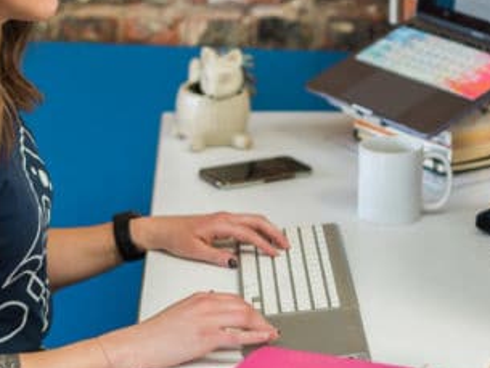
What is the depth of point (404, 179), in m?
1.901
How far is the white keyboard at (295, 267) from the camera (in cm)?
172.0
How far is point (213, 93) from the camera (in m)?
2.217
